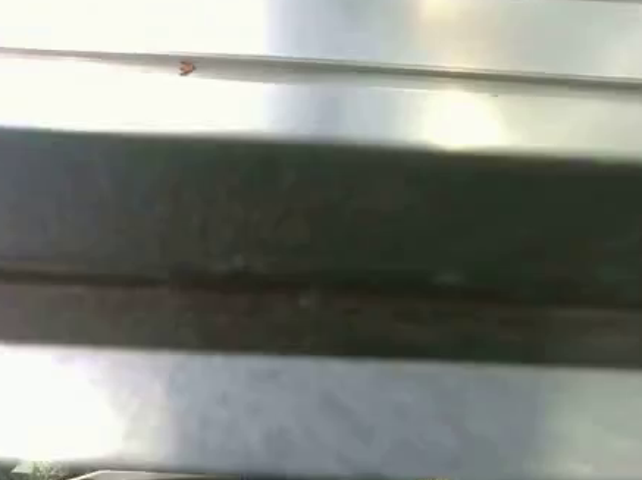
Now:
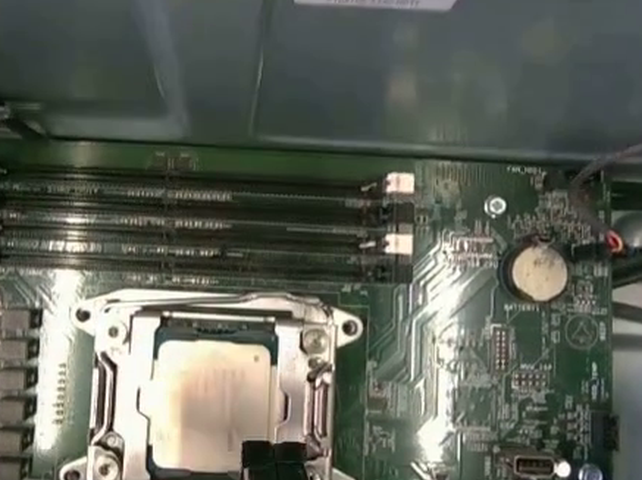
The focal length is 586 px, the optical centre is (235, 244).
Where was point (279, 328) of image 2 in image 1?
out of view
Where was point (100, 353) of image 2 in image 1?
out of view
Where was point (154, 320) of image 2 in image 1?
out of view
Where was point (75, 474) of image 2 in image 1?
out of view
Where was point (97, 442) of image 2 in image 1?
out of view
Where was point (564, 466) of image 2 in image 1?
out of view
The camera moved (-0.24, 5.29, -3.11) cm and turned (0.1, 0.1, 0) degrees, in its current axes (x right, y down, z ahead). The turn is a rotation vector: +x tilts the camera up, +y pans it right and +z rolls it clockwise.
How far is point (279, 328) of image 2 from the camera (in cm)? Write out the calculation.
Match in image 1: out of view, so can't triangulate
Depth by eye ~ 20.0 cm
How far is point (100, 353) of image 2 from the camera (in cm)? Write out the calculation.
Match in image 1: out of view, so can't triangulate
Depth by eye ~ 20.0 cm
